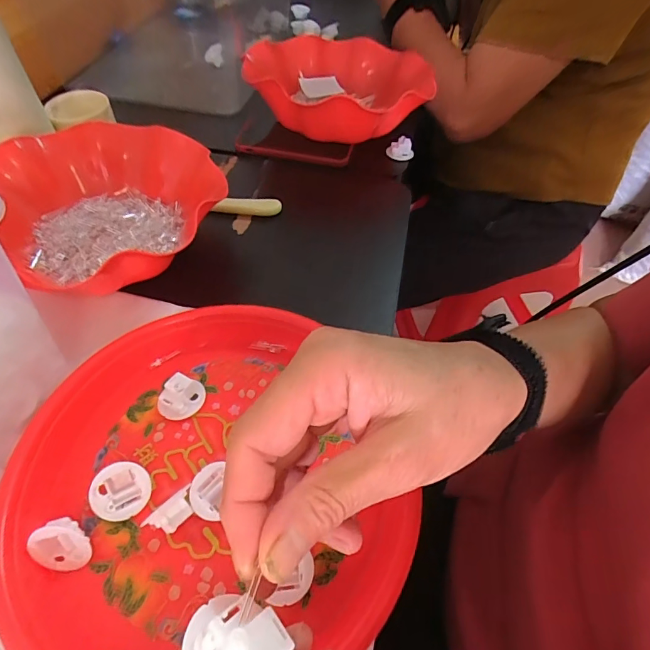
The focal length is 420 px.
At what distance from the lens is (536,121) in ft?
1.98

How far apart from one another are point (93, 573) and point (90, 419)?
3.84 inches

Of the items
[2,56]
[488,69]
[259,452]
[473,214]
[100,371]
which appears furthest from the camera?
[473,214]

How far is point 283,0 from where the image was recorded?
769 mm

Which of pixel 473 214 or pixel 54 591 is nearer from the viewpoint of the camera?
pixel 54 591

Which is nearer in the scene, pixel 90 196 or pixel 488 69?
pixel 90 196

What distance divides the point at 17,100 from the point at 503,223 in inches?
25.99

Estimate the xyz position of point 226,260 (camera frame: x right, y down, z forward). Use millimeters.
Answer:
(-105, -68, 451)

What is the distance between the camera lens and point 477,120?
596 millimetres

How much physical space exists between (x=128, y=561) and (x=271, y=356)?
0.16m

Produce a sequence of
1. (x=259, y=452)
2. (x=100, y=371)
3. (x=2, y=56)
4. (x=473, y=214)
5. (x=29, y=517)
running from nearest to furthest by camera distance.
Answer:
(x=259, y=452)
(x=29, y=517)
(x=100, y=371)
(x=2, y=56)
(x=473, y=214)

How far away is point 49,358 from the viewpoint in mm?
288

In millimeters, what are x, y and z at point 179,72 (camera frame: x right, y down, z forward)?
(-209, -363, 609)

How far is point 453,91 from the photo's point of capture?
1.781 ft

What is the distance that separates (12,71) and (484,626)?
62.0 cm

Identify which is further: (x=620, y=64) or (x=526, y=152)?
(x=526, y=152)

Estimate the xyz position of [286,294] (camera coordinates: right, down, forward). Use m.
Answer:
(-0.045, -0.035, 0.491)

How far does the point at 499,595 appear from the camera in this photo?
0.31 m

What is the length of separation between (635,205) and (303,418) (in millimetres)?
1844

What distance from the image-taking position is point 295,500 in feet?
0.47

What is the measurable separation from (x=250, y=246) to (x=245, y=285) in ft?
0.15

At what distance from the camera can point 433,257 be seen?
0.73m

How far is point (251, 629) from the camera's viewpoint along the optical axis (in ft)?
0.42
